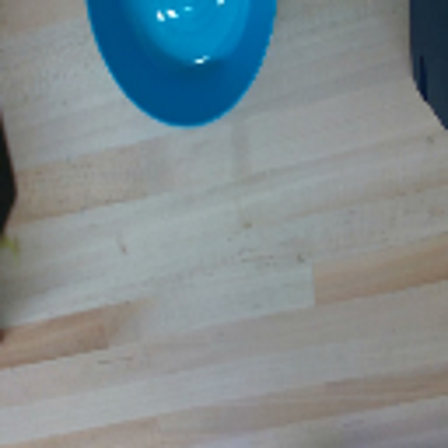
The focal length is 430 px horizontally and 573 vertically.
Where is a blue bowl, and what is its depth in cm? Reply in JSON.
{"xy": [183, 57], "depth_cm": 31.6}
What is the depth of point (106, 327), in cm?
40.6
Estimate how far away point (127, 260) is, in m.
0.38
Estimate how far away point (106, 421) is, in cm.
45.1
